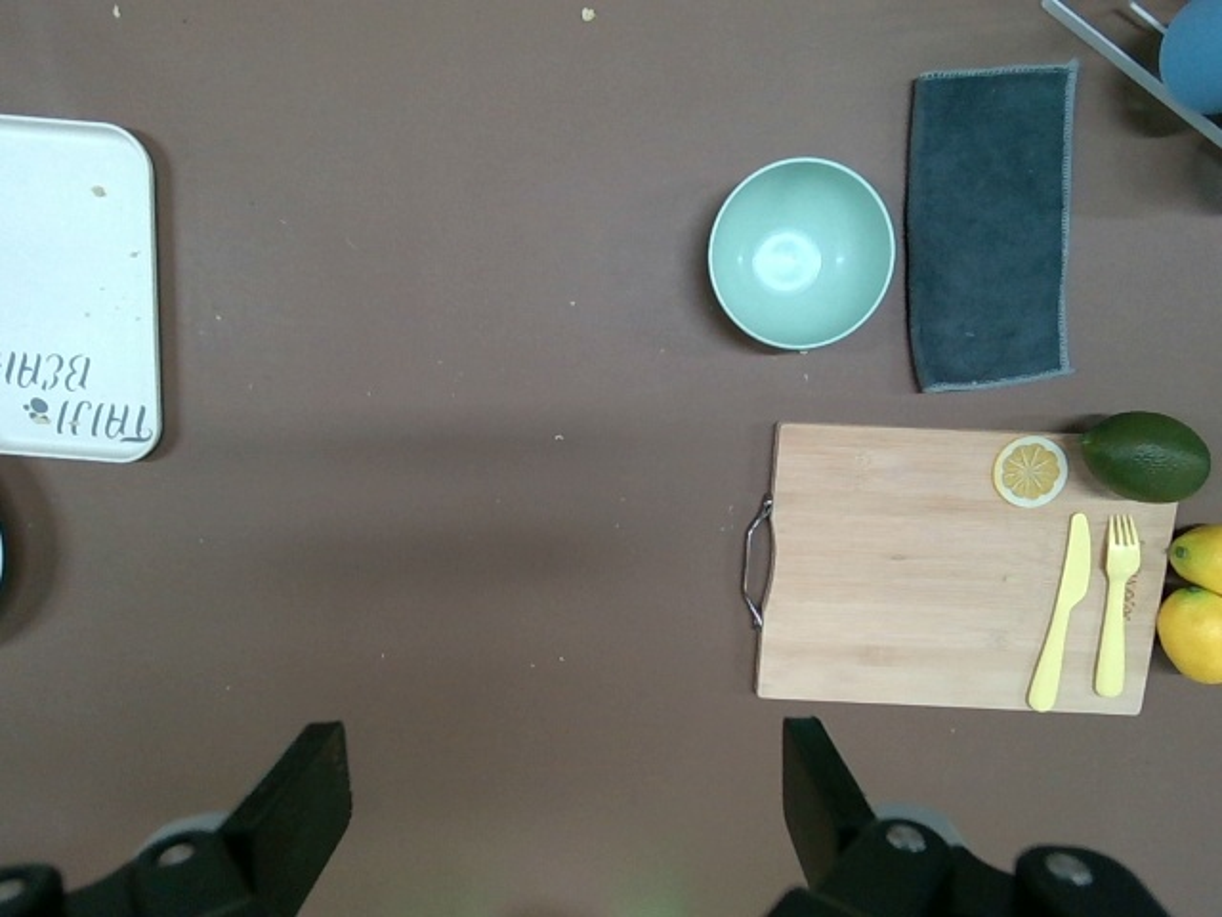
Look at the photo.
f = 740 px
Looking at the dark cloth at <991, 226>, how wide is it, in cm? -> Approx. 12.6 centimetres.
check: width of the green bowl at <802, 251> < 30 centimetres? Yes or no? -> Yes.
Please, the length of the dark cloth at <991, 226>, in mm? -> Approx. 240 millimetres.
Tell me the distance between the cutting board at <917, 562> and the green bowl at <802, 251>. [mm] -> Approx. 270 millimetres.
